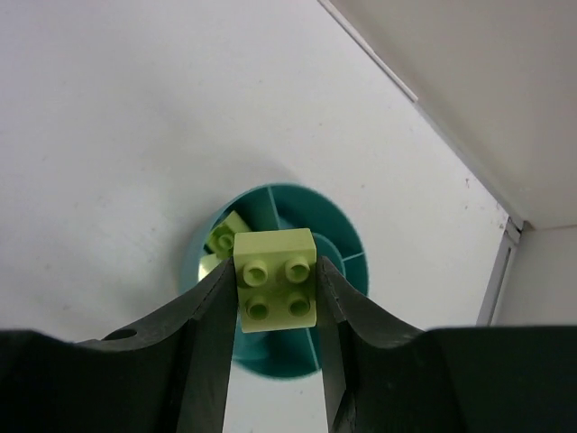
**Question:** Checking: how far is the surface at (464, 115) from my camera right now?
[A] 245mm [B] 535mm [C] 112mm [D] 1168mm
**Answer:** B

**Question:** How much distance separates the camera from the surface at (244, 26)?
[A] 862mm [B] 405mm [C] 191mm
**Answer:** B

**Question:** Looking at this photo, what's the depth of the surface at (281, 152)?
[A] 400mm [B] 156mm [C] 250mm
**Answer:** A

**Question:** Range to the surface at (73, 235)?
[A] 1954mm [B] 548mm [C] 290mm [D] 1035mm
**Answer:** C

